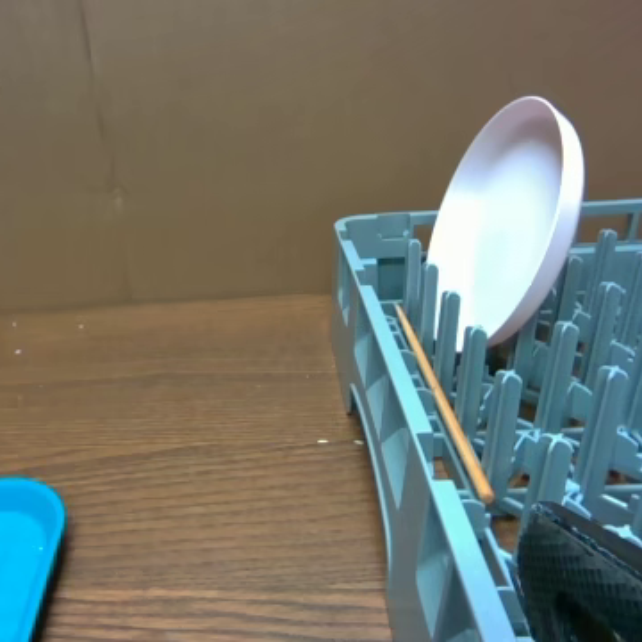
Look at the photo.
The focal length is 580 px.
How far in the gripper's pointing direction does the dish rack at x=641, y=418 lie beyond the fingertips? Approx. 23.4 centimetres.
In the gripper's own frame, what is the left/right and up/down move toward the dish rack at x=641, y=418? Go 25.2 centimetres right and 13.7 centimetres down.
